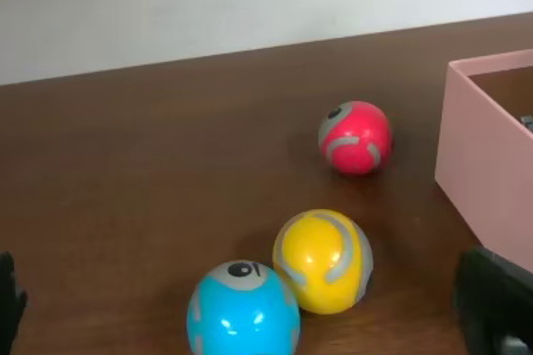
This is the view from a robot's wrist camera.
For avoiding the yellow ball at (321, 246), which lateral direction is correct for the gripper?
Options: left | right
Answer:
left
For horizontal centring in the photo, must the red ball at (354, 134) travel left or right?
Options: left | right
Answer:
left
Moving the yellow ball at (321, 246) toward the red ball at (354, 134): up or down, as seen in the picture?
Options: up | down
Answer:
up
